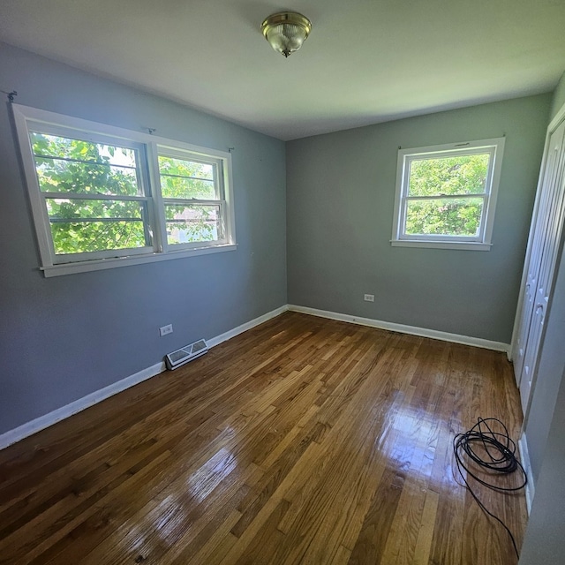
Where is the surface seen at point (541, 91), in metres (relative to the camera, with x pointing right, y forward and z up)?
(2.30, 2.50, 1.70)

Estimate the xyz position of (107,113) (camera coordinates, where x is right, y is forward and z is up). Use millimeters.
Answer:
(-1377, 2213, 1328)

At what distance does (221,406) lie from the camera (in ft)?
7.48

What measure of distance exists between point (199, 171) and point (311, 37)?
1794mm

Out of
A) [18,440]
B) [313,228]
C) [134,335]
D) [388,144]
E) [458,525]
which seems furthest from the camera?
[313,228]

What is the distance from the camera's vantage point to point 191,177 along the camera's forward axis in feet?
9.80

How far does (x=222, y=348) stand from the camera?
332cm

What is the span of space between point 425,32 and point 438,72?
2.04 feet

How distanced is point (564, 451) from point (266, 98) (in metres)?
2.96

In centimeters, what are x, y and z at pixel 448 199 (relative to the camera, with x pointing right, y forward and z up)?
(187, 316, 94)

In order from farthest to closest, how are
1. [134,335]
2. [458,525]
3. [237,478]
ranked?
[134,335] > [237,478] > [458,525]

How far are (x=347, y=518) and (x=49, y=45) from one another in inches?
126

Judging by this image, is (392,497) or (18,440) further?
(18,440)

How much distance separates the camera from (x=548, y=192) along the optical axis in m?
2.24

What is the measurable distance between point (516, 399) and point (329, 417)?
5.12ft

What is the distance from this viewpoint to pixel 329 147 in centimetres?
376

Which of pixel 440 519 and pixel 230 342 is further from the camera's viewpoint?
pixel 230 342

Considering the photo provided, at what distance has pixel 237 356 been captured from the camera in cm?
312

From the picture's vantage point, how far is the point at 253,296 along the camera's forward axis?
3.95 m

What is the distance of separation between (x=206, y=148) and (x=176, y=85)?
0.74 metres

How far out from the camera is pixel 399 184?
338 cm

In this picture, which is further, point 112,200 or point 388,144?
point 388,144

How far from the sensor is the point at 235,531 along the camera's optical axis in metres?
1.35
